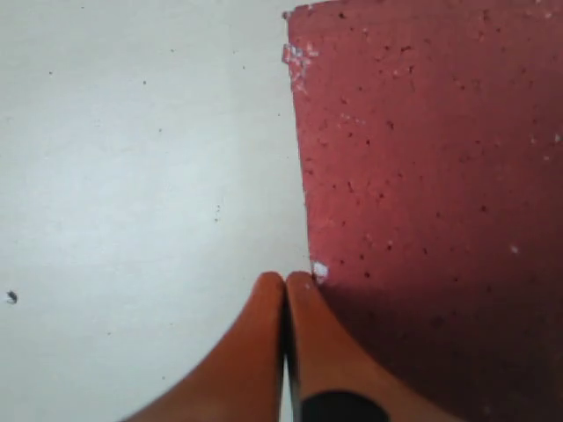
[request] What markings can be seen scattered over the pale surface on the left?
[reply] It is dotted with small dark specks.
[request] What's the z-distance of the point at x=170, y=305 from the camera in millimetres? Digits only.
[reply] 180
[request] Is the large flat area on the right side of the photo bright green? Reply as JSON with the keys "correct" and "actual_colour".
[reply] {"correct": false, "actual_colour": "dark red"}
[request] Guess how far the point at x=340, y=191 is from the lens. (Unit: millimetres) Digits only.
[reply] 115
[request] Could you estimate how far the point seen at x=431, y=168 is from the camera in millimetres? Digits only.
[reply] 112
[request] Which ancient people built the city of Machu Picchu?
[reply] The Inca
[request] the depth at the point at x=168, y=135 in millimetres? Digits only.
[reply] 180
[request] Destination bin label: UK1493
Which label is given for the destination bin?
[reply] UK1493
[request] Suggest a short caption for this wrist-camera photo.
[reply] Gripper beside a worn-edged panel
